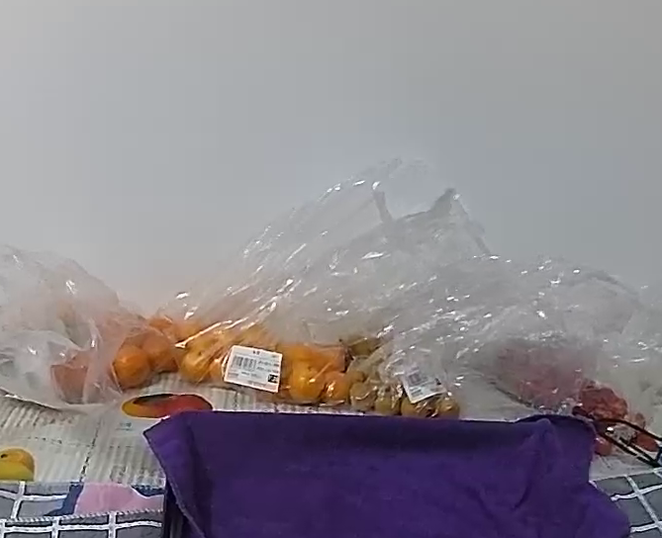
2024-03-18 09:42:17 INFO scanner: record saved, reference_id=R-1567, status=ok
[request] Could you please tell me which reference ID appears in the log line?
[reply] R-1567
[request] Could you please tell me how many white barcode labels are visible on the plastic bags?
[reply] Two labels
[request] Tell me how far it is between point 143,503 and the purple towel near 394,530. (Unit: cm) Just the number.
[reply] 19
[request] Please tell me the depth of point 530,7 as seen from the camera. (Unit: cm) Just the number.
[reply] 58
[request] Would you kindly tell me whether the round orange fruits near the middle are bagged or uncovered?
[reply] They are bagged in clear plastic.
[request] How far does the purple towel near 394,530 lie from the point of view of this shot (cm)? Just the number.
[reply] 41
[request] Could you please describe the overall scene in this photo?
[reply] Several clear plastic bags of fruit, many of them orange or yellowish, rest on a printed surface in front of a plain pale wall. A piece of purple fabric is in the foreground, and a grey and white checked cloth shows along the bottom edge. Reddish items can be seen in the plastic on the right.
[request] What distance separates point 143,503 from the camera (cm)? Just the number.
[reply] 41
